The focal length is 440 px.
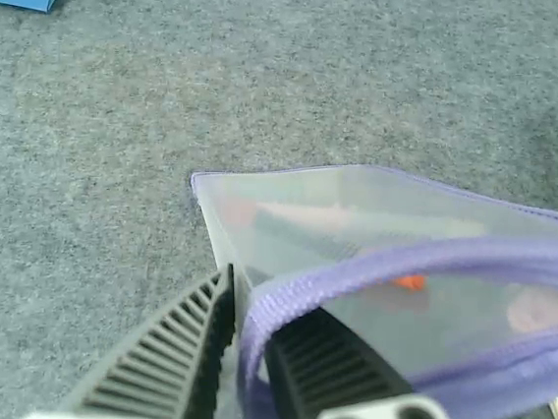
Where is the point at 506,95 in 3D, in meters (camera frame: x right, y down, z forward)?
(0.171, -0.085, 0.339)

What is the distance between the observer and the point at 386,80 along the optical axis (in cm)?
33.9

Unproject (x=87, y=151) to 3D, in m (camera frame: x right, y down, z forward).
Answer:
(-0.131, -0.039, 0.301)

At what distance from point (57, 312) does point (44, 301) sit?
11 millimetres

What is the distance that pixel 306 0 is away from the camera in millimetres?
366

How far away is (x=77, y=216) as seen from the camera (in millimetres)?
283

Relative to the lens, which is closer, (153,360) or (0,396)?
(153,360)

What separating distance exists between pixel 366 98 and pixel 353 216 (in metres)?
0.109

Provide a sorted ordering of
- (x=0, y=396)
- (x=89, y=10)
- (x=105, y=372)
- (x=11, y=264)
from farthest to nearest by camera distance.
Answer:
(x=89, y=10) > (x=11, y=264) > (x=0, y=396) > (x=105, y=372)

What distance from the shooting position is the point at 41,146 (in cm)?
30.1

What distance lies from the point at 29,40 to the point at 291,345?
0.342m

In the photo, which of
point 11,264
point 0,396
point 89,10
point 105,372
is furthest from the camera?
point 89,10

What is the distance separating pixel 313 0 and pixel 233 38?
78 millimetres

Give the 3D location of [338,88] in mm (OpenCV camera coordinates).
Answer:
(45, -91, 334)

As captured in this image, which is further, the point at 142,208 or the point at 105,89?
the point at 105,89

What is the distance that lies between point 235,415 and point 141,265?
0.341 ft

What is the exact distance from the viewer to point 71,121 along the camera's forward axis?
1.016 feet

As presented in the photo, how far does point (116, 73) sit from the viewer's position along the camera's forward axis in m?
0.327

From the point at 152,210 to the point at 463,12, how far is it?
0.974 ft

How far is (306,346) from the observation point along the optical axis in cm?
9.9

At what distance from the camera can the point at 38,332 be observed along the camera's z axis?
25.5 centimetres

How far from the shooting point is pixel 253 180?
0.292m
